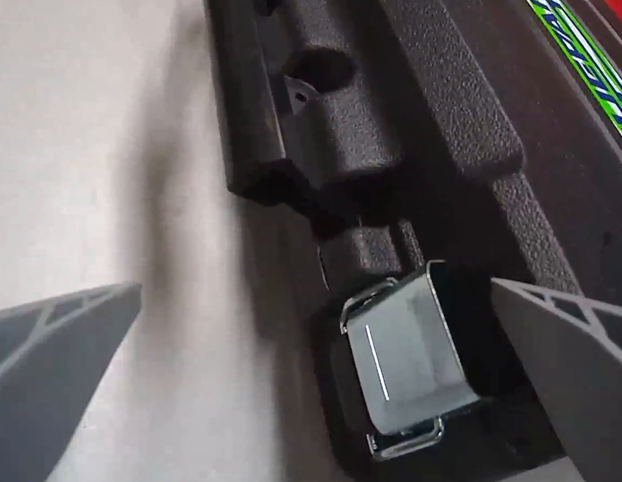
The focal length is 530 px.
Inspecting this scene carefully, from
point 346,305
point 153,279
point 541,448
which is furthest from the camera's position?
point 153,279

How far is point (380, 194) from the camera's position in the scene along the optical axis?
0.158 m

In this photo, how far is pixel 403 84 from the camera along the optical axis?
155 millimetres

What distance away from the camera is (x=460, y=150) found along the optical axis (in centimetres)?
13.8

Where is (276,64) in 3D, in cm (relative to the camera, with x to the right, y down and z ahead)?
(-1.1, -5.5, 16.0)

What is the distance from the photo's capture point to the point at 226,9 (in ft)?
0.535

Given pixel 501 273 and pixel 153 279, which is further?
pixel 153 279

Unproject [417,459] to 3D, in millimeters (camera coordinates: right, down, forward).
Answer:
(29, 61, 149)

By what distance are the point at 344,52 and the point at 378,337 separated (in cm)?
9.4

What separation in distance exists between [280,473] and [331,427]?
0.077 feet

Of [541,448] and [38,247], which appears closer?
[541,448]

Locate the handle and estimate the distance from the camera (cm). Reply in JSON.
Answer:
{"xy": [243, 55], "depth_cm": 15.3}

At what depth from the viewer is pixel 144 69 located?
0.238 m

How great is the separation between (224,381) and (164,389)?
0.021 metres

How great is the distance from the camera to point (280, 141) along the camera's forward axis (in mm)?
140

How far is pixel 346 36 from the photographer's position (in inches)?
6.87

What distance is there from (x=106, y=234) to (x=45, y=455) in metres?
0.116

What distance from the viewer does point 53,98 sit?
0.207 metres
